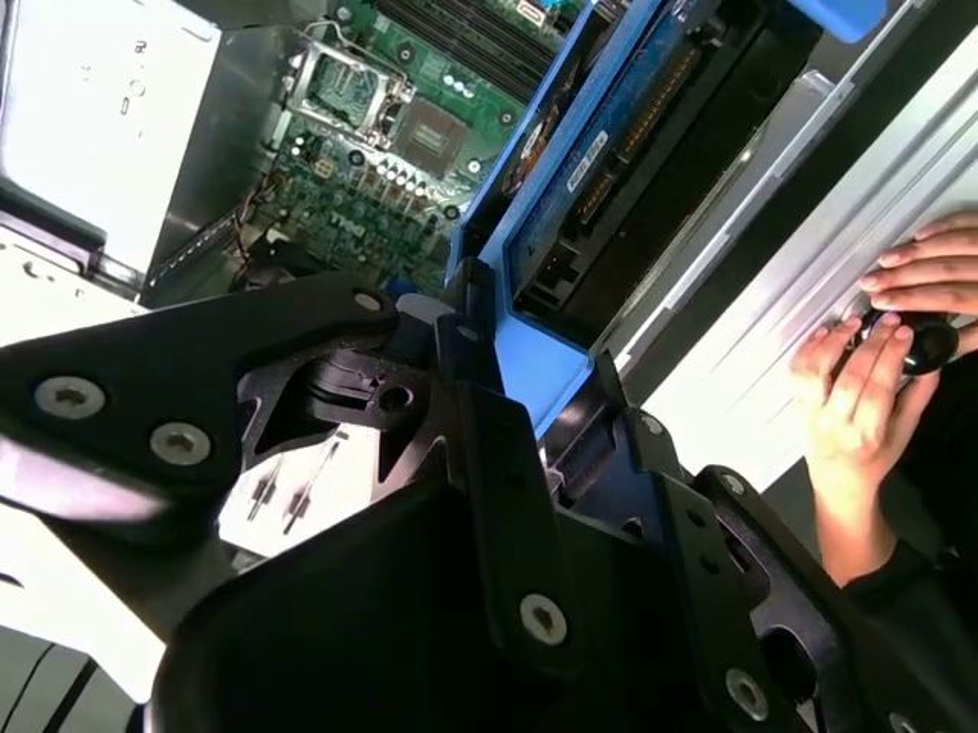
Operator: Moving the motherboard @ 413,90 toward the white sticker @ 596,148: is that a move to the left or to the right in this view?
Robot: right
Operator: Along the horizontal axis of the image, is the processor chip @ 433,136 left or right of the white sticker @ 596,148?
Robot: left
Operator: Estimate the width of the processor chip @ 433,136: is it below 2 cm? True or false?
Robot: false
Operator: Depth relative to the camera, the white sticker @ 596,148 vs the processor chip @ 433,136: closer or farther?
Robot: closer
Operator: compared to the motherboard @ 413,90, is the white sticker @ 596,148 farther from or closer to the camera?
Robot: closer
